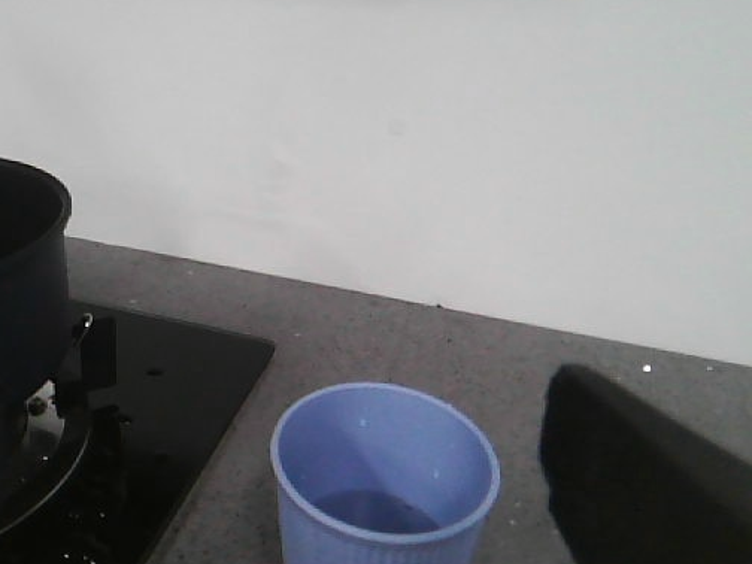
- required fingertip move to reach the light-blue cup: right by 4.8 centimetres; down by 14.2 centimetres; forward by 15.8 centimetres
